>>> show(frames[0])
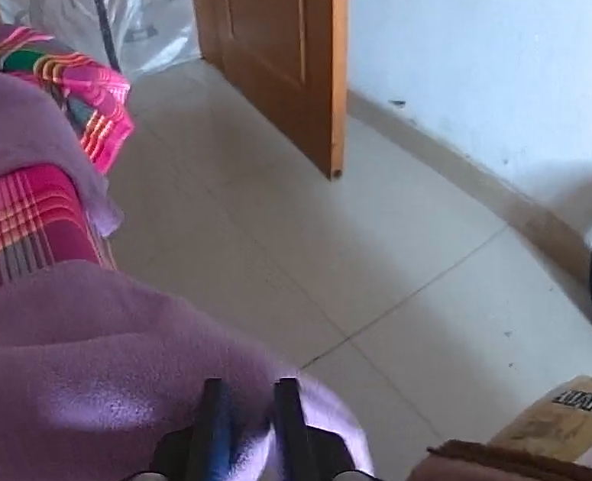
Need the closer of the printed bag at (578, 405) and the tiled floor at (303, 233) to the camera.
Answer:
printed bag
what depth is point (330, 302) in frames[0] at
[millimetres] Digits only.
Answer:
1039
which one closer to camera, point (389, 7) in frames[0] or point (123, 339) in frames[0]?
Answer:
point (123, 339) in frames[0]
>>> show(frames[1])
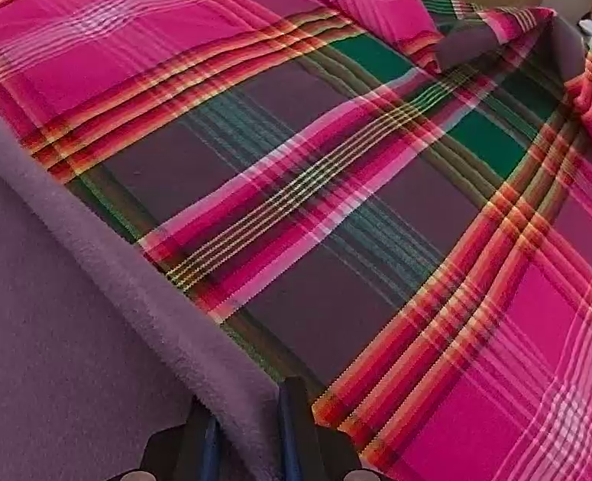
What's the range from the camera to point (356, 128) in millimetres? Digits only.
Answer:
196
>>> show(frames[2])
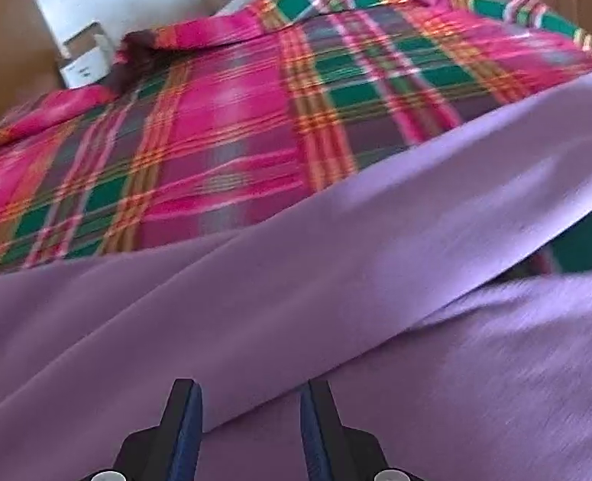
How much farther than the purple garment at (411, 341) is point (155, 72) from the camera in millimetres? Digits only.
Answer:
365
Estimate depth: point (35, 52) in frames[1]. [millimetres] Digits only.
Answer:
184
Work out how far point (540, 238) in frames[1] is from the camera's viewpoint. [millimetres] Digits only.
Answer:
192
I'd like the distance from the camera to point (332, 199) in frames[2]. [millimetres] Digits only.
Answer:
212
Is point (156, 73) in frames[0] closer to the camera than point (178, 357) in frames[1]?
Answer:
no
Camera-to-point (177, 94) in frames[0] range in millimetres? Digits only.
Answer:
1717
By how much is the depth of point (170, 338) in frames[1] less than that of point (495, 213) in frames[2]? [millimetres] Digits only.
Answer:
72
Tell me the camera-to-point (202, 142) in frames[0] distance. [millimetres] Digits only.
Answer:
1484
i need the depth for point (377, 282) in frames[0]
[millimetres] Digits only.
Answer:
1071
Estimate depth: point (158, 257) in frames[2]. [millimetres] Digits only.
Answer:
209
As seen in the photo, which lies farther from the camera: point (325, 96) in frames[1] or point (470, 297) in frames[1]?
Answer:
point (325, 96) in frames[1]
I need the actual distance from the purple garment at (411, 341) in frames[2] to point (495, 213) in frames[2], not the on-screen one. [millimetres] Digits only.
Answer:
69
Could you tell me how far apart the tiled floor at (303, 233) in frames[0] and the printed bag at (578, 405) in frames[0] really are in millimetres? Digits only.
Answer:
850
